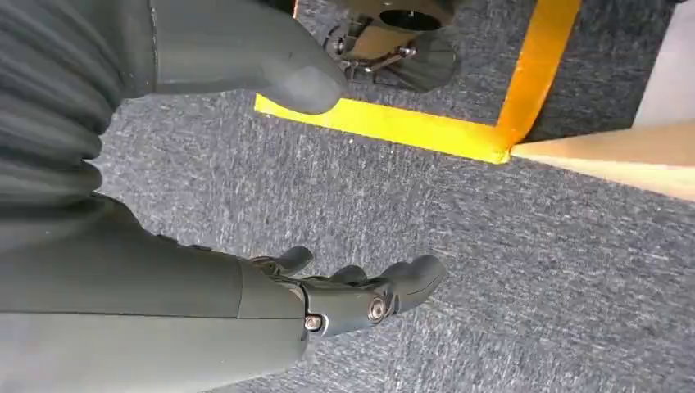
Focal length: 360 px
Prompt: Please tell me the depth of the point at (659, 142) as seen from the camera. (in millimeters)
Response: 133 millimeters

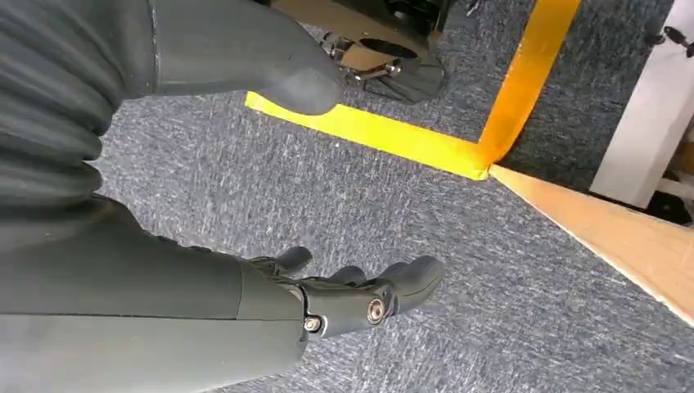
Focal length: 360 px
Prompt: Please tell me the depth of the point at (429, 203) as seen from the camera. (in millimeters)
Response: 729 millimeters

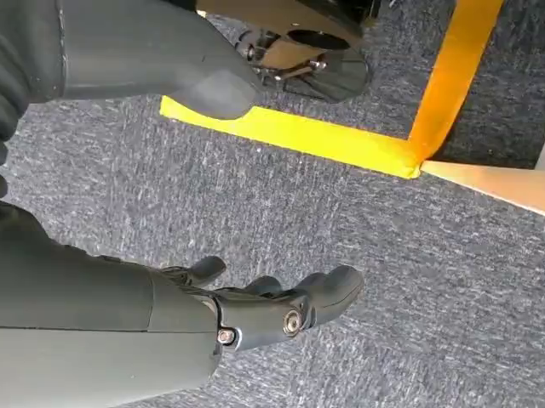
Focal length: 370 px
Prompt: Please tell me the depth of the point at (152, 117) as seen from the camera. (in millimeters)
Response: 824 millimeters

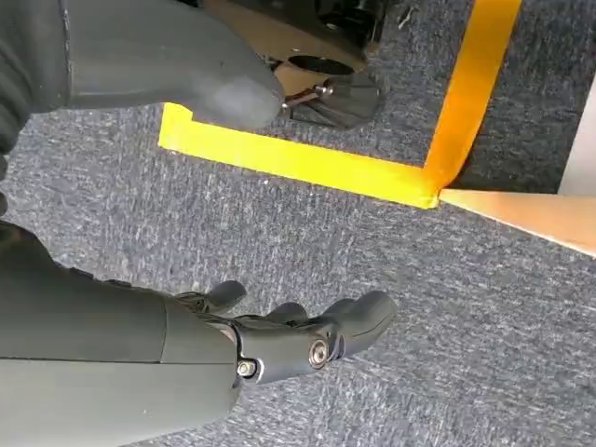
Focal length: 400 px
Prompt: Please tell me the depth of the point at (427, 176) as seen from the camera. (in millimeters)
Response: 702 millimeters

